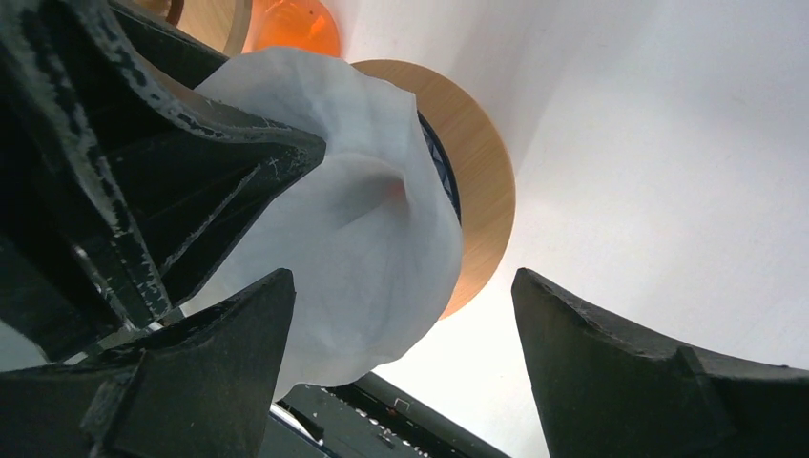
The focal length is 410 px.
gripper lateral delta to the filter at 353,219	0.022 m left
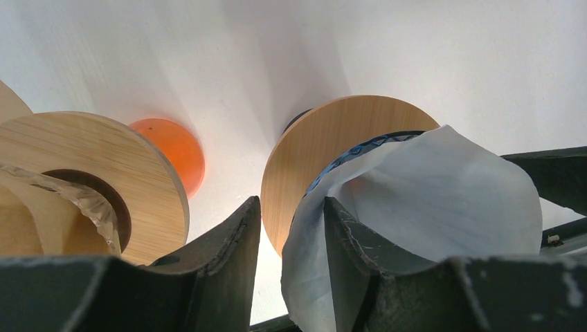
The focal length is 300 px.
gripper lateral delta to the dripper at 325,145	0.019 m right
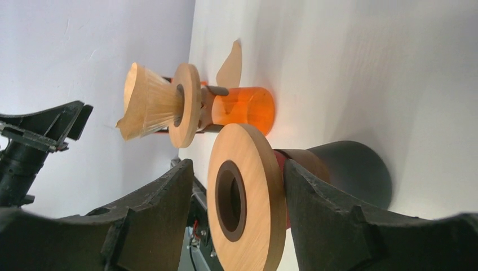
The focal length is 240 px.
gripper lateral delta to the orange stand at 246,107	0.009 m right
